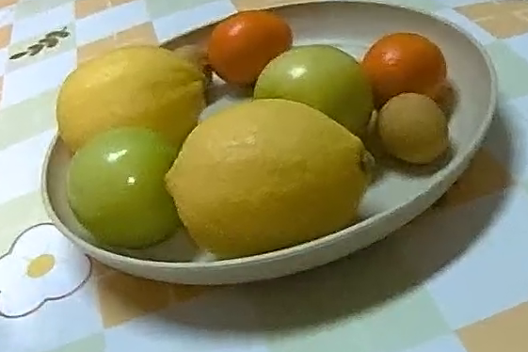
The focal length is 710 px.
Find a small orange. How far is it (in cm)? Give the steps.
Location: (247, 42)
Opposite edges: (216, 72), (276, 14)
Apparent size = √((276 − 216)² + (72 − 14)²) = 83 px
Physical size ≈ 4.1 cm
Depth = focal length × physical size ÷ apparent size = 710 × 4.1 ÷ 83 = 35.1 cm
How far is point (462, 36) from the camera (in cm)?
30.3
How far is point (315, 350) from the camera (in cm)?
22.4
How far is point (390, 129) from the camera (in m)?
0.265
